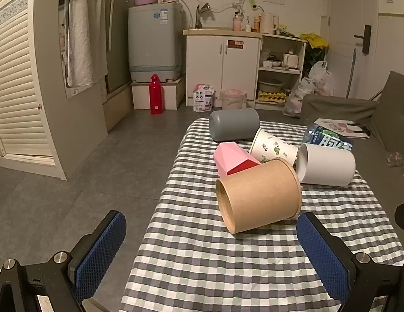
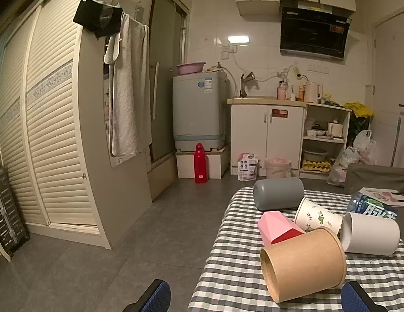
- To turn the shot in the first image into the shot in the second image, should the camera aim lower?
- no
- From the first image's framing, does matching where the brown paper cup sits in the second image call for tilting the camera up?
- yes
